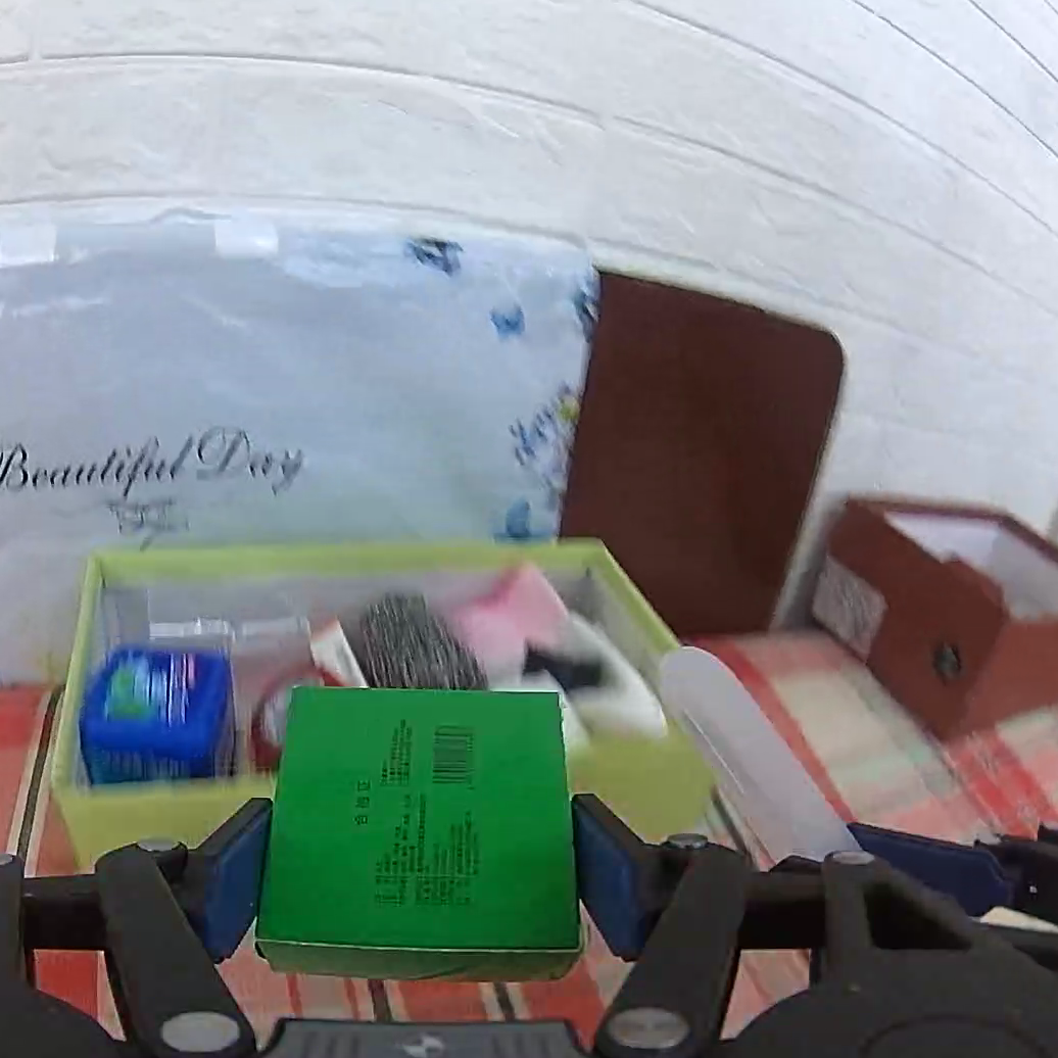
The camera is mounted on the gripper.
(1) To slip past the blue tub at (x=158, y=712) without contact, should the gripper travel along the right or left part of the frame?
Solution: right
(2) If the camera turned toward the brown box at (x=975, y=628) and badly overshot, from which edge of the view would the brown box at (x=975, y=628) leave, left or right?
Solution: left
